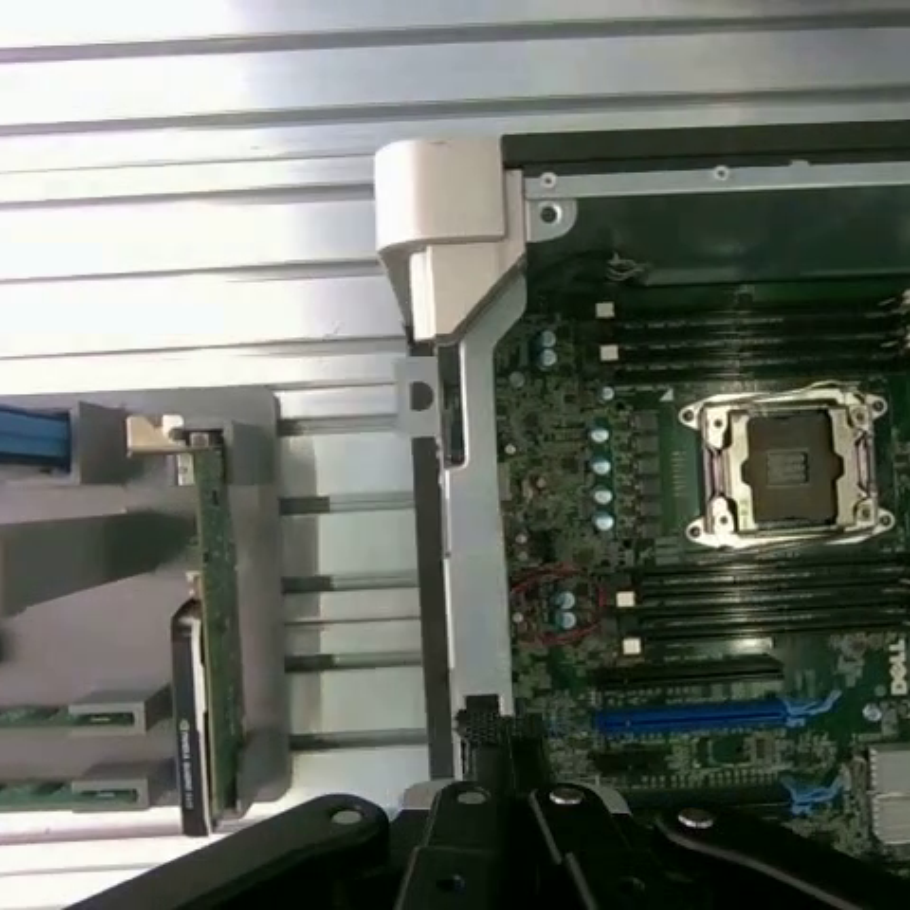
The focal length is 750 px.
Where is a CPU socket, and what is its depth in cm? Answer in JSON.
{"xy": [789, 455], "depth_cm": 36.0}
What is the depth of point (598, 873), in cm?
8.8
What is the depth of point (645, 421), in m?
0.357
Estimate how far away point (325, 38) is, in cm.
38.5
